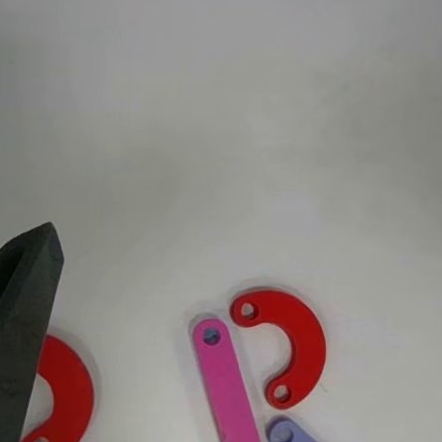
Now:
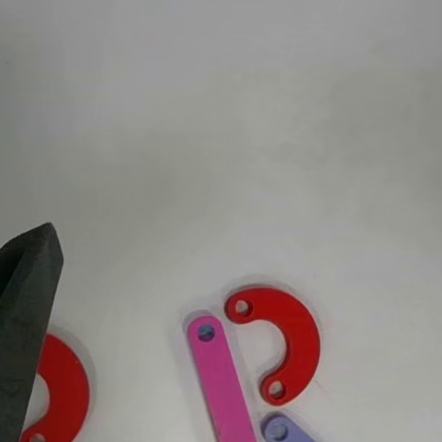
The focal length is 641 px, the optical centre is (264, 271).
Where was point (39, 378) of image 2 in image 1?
[40, 379]
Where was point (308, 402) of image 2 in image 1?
[314, 406]
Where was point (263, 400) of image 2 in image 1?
[268, 404]
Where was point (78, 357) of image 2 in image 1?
[82, 360]
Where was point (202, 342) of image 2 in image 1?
[208, 345]
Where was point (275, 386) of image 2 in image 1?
[280, 389]
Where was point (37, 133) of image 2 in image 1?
[41, 134]
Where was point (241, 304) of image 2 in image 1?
[247, 307]
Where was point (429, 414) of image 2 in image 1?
[435, 418]
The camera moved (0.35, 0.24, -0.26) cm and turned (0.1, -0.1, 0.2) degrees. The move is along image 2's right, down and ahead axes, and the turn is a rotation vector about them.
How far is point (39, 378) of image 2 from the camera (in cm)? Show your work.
Same point in image 1: (40, 379)
Lens distortion: small
Corrected for the turn = (40, 379) rotated by (-0.1, 0.1, -0.2) degrees = (42, 381)
Parallax in x = 42 - 39 = 3 px, too small to triangulate
Depth: about 33.7 cm
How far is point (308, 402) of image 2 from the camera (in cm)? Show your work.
Same point in image 1: (314, 406)
Lens distortion: small
Corrected for the turn = (314, 406) rotated by (-0.1, 0.1, -0.2) degrees = (316, 407)
Parallax in x = 316 - 308 = 8 px, too small to triangulate
Depth: about 37.4 cm
